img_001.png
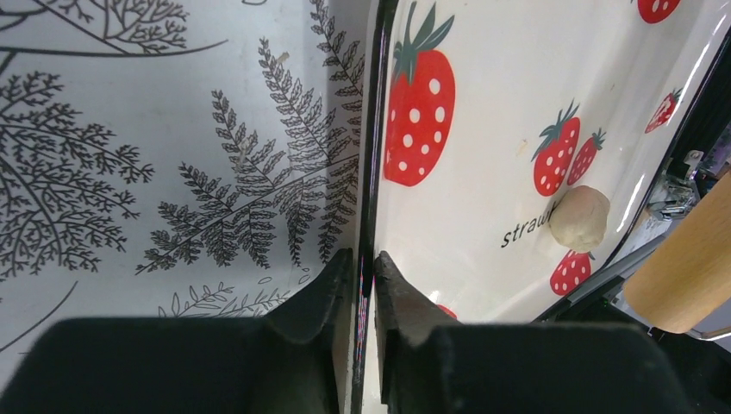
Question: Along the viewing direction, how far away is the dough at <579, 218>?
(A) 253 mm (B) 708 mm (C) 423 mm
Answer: A

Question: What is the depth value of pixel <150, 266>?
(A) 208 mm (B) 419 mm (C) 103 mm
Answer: C

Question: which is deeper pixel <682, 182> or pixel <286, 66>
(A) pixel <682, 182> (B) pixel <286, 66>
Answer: A

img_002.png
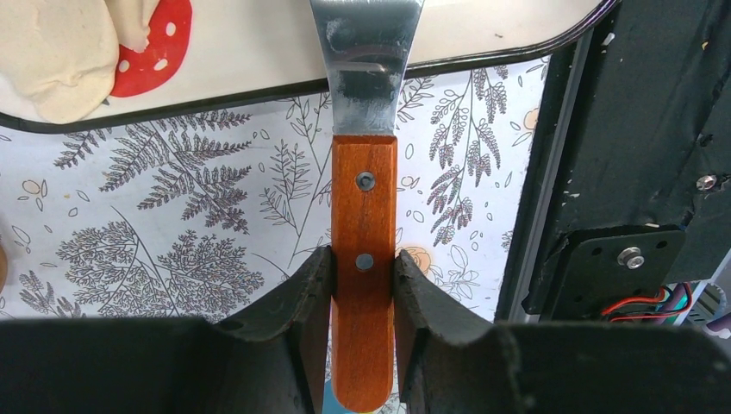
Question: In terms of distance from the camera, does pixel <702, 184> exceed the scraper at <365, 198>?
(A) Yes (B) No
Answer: A

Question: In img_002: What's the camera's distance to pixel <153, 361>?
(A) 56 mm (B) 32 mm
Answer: B

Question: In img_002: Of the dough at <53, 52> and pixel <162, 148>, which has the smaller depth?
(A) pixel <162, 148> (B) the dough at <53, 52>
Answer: B

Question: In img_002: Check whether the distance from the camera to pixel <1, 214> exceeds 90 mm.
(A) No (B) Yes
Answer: B

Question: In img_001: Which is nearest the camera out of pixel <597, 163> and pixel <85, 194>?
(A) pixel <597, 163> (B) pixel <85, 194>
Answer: B

